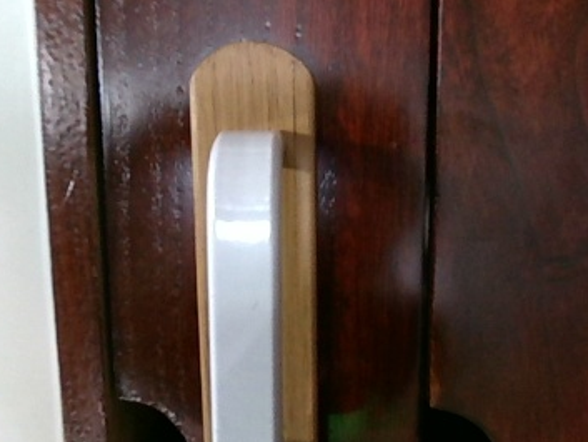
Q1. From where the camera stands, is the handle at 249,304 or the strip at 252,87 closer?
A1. The handle

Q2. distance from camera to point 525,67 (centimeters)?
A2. 14.9 cm

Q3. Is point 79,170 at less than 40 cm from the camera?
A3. Yep

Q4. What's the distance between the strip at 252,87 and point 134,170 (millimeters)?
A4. 36 mm

